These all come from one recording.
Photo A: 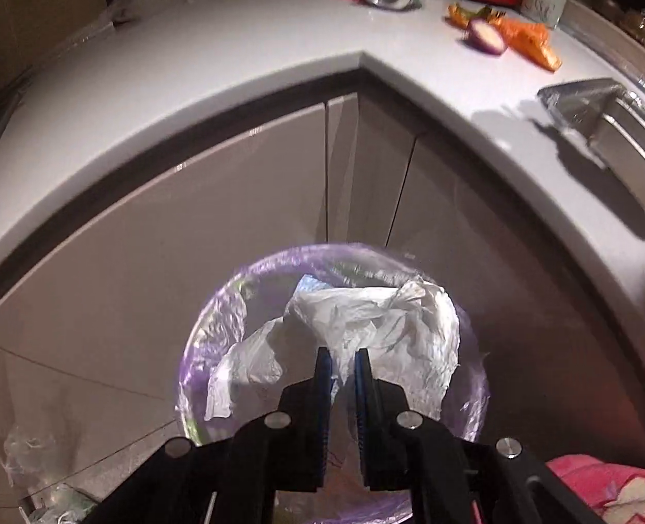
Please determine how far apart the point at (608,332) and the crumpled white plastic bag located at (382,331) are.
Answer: 7 inches
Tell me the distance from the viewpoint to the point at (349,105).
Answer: 11 inches
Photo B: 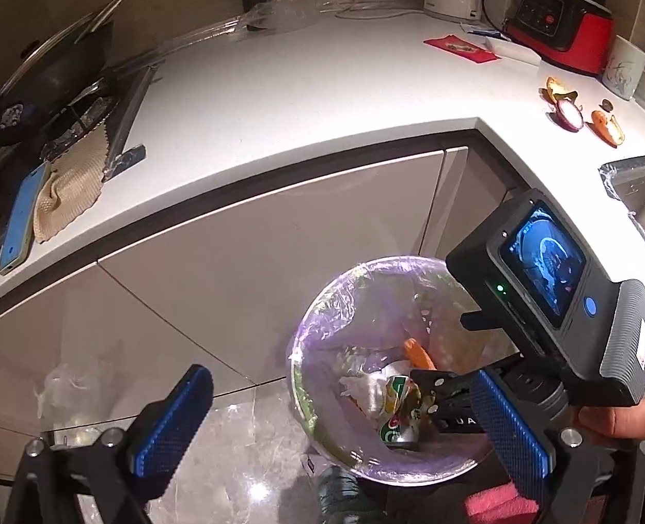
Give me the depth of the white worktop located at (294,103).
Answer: 13 inches
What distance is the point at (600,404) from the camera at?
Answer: 4 inches
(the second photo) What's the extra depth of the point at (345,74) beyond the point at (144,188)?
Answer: 3 inches
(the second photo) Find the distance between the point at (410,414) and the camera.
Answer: 17 inches
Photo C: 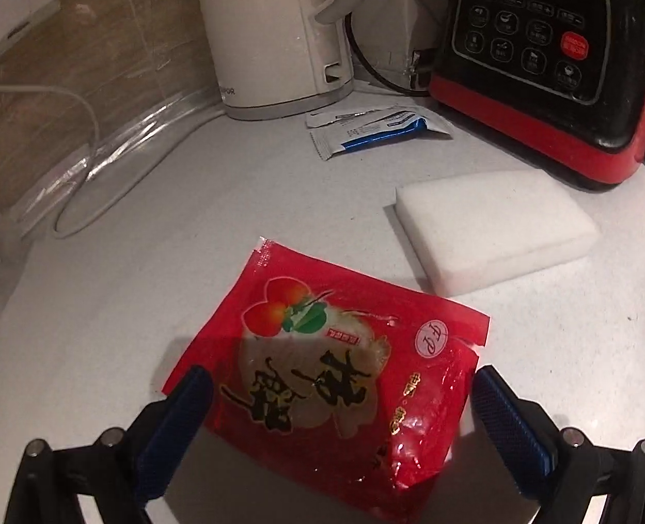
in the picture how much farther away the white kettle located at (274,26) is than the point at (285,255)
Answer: 2 inches
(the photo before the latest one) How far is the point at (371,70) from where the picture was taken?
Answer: 15 inches
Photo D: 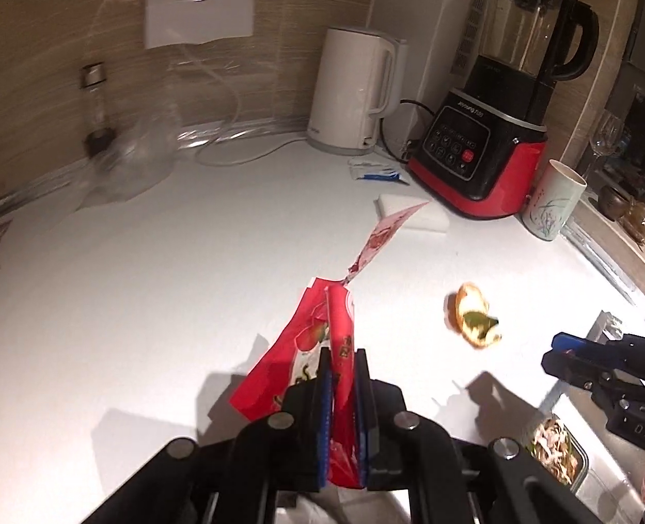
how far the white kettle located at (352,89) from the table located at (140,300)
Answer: 19 inches
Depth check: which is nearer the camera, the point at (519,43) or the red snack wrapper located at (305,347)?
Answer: the red snack wrapper located at (305,347)
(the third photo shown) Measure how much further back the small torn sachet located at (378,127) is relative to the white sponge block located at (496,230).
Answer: 4 inches
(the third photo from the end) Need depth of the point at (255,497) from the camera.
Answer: 31 inches
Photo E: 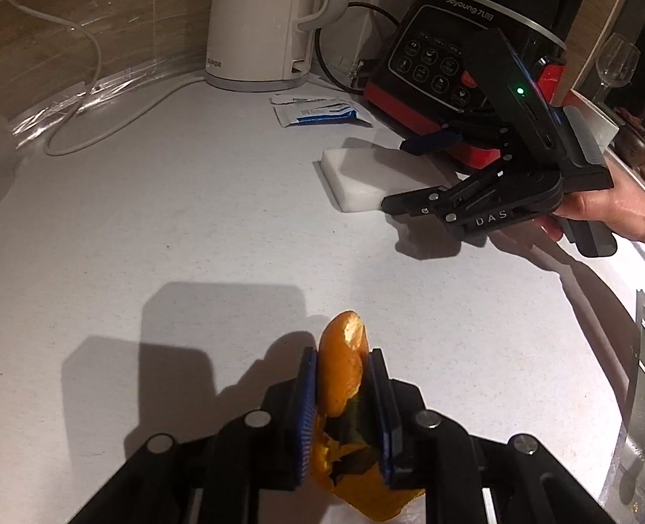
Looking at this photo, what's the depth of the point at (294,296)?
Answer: 8 inches
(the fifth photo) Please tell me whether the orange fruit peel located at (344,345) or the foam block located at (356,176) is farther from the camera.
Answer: the foam block
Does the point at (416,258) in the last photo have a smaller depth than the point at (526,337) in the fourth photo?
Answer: yes
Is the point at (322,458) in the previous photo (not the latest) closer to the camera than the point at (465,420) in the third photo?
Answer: yes
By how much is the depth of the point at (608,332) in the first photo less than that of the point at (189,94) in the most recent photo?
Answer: 8 inches
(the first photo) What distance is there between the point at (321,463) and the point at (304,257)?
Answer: 10 inches
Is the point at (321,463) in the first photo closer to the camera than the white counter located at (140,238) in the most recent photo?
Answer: yes
